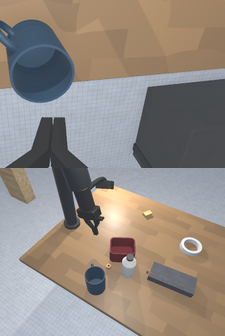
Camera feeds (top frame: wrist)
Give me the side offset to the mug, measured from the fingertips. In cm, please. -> 4.9cm left
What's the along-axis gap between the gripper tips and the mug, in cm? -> 27.3cm
